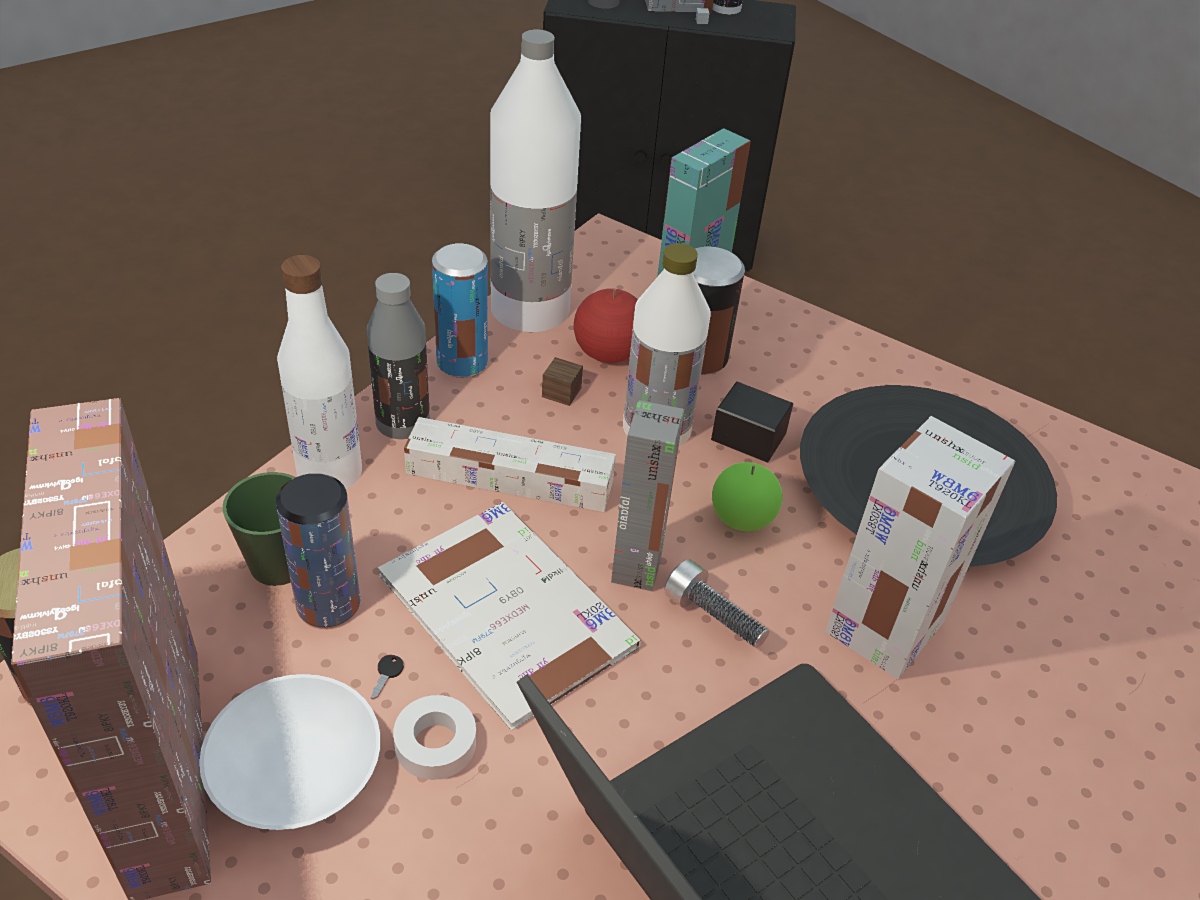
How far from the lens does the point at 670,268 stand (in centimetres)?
99.9

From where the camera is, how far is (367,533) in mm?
1019

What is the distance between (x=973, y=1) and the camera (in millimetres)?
3552

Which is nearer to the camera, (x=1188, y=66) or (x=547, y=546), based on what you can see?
(x=547, y=546)

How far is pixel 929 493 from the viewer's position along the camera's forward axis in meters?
0.82

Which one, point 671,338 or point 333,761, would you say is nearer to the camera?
point 333,761

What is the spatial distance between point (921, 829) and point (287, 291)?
0.64 metres

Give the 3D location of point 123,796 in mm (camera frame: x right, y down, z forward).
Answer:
(-285, 207, 685)

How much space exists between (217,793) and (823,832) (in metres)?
0.43

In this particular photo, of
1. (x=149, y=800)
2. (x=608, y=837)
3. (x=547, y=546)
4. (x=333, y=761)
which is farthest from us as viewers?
(x=547, y=546)

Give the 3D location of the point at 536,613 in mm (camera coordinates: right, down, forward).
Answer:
(-53, 136, 955)

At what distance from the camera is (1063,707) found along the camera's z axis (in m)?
0.93

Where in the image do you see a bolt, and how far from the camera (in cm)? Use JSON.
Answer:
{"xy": [712, 602], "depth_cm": 95.6}

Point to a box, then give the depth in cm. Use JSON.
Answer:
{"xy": [111, 648], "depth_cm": 59.4}

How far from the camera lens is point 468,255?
1105 millimetres

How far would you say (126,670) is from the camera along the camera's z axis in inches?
23.97

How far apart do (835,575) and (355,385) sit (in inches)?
62.89

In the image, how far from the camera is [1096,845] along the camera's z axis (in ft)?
2.78

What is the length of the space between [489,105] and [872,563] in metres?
2.73
